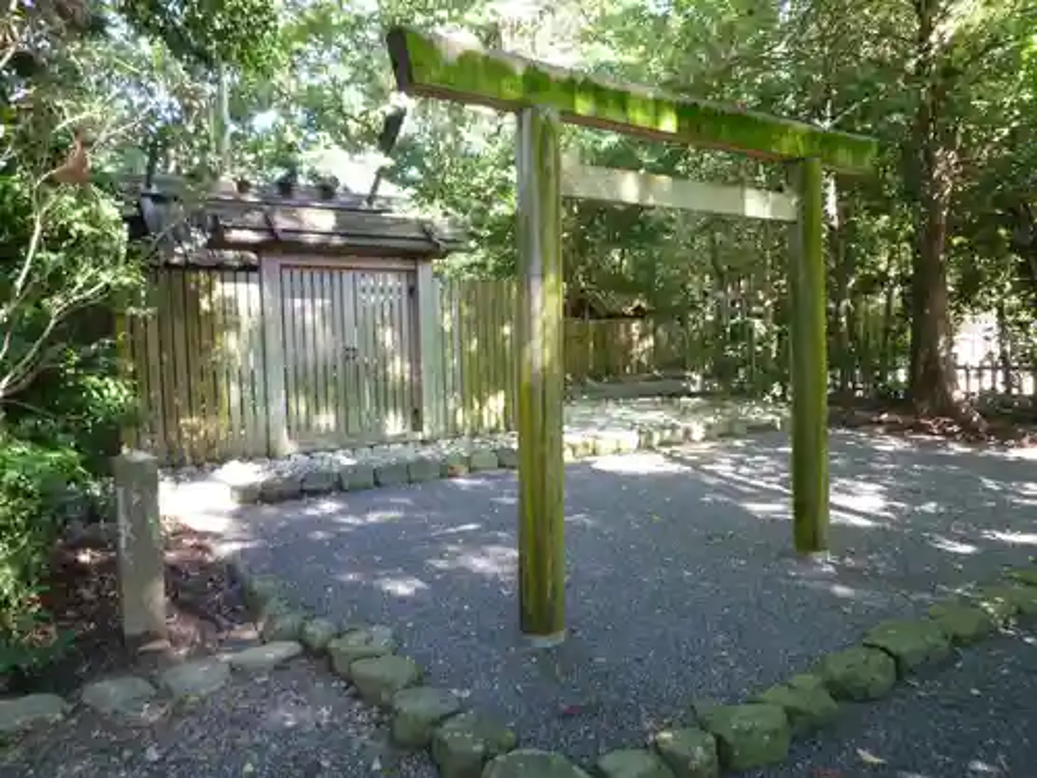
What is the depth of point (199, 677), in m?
2.809
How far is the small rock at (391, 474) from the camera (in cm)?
641.8
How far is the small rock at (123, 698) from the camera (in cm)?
269.9
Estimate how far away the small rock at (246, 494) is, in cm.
579.3
